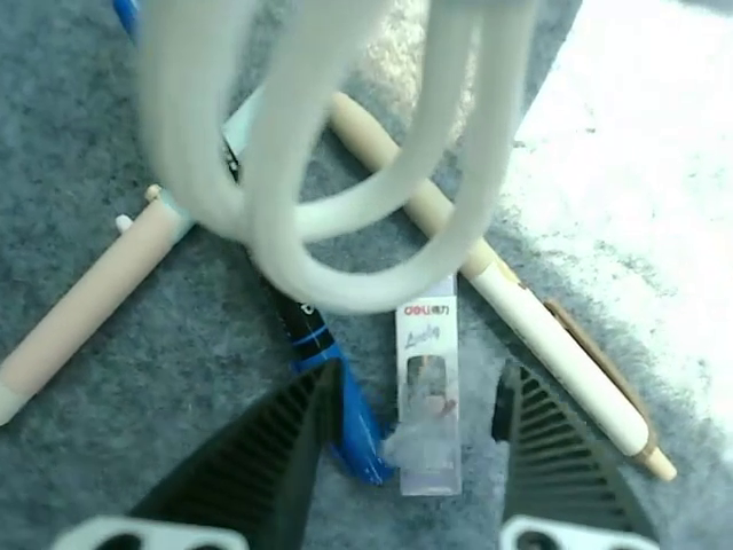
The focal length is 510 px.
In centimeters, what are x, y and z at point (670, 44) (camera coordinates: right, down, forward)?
(8.4, -6.7, 15.0)

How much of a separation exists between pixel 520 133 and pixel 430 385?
0.08 metres

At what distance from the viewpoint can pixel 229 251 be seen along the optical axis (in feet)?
0.49

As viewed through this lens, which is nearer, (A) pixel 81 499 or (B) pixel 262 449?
(B) pixel 262 449

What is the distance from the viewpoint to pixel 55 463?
149 millimetres

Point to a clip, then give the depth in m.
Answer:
[580,338], 0.146 m

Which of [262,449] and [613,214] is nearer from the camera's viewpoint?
[262,449]

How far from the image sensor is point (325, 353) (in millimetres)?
139

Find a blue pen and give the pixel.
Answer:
(349, 407)

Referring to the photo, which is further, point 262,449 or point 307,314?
point 307,314

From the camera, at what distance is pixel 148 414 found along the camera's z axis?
149 mm

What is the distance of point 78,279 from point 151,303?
0.02 meters

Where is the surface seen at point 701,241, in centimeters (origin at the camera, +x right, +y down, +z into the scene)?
(9.3, -1.0, 14.9)

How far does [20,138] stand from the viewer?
0.490ft

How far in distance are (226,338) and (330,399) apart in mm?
49

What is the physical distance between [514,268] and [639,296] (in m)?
0.04

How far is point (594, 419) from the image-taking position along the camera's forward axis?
14.4 cm

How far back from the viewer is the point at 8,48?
0.15 meters

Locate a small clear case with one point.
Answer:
[426, 389]

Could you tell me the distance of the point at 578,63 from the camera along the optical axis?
14.9cm
